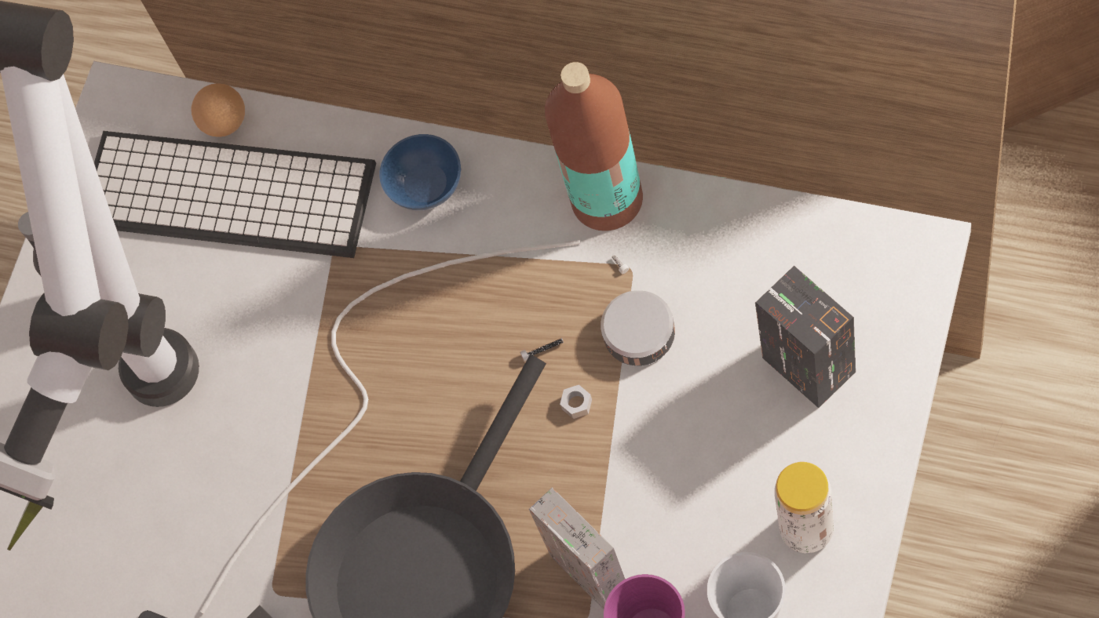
The range from the camera to the nut is 2.67 meters.
The nut near column 572, row 394 and the can near column 637, row 328 sit about 0.11 meters from each other.
The breadth of the can is about 0.08 meters.
